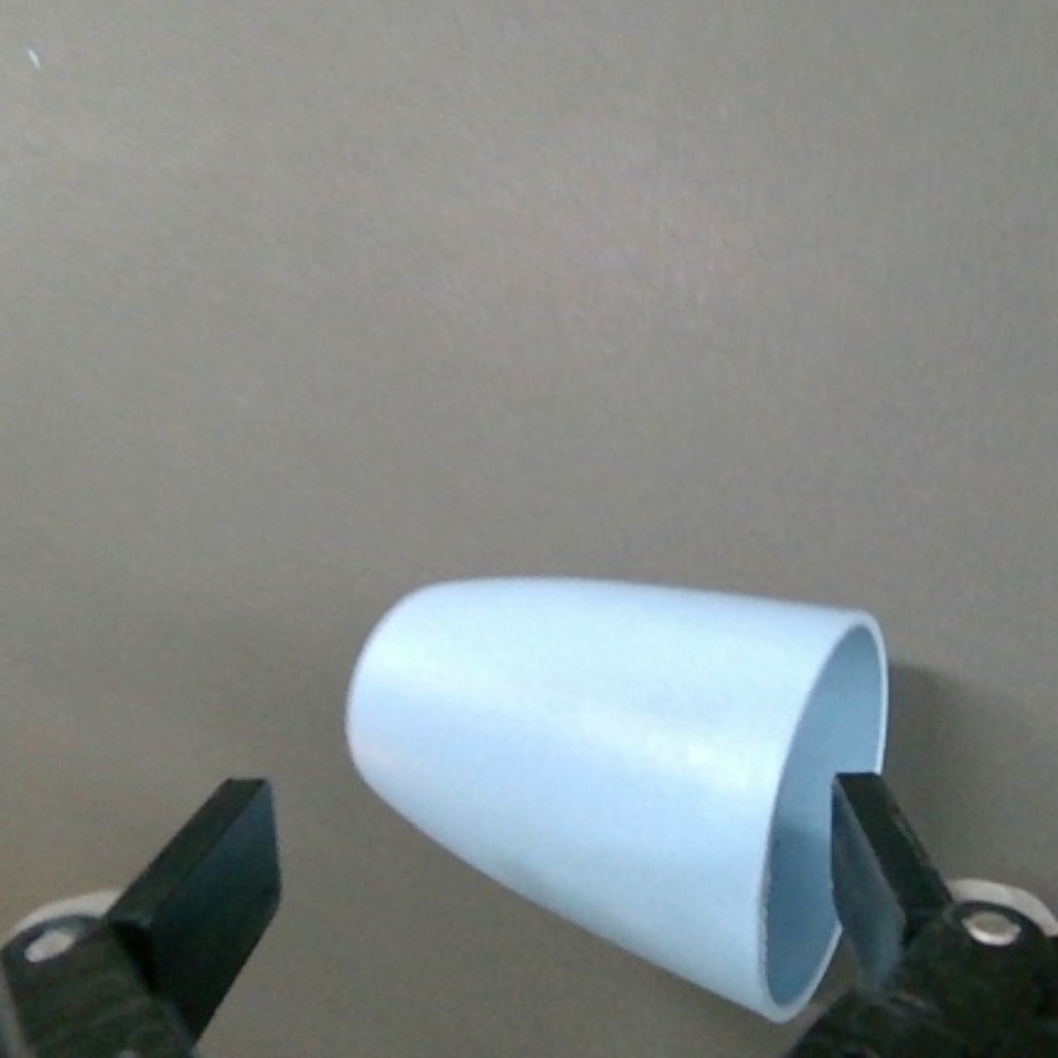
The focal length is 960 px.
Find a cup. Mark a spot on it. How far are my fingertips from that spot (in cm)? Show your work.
Where the fingertips would meet: pixel (558, 838), depth ≈ 16.4 cm
Cup: pixel (623, 749), depth ≈ 17.1 cm
Forward = object depth - fingertip depth = 17.1 - 16.4 = 0.7 cm
Right of the fingertips ≈ 1.1 cm
Down from the fingertips ≈ -1.4 cm
Distance = √(forward² + right² + down²) = √(0.7² + 1.1² + (-1.4)²) = 1.9 cm
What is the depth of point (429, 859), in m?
0.265
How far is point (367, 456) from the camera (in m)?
0.286
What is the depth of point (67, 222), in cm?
34.8
